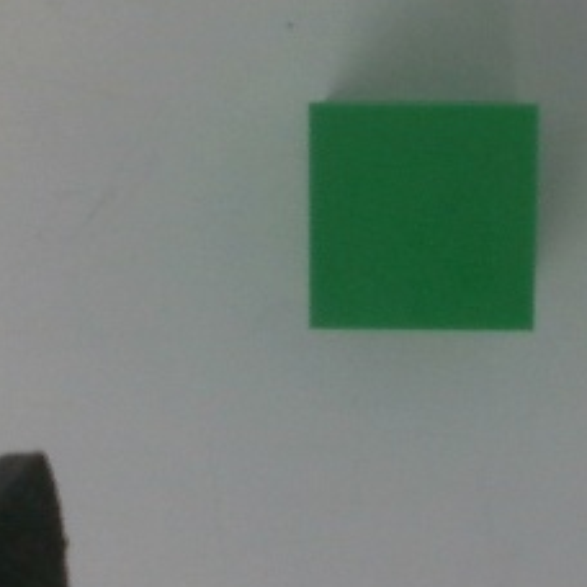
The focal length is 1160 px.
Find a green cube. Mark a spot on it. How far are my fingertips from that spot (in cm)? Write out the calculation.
Where the fingertips would meet: at (440, 520), depth ≈ 11.9 cm
Green cube: at (426, 214), depth ≈ 24.4 cm
Ahead = object depth − fingertip depth = 24.4 − 11.9 = 12.5 cm
Right of the fingertips ≈ 0.1 cm
Down from the fingertips ≈ -3.4 cm
Straight-line distance = √(ahead² + right² + down²) = √(12.5² + 0.1² + (-3.4)²) = 13.0 cm
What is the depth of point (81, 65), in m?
0.295
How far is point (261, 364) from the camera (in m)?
0.302
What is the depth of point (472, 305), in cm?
24.6
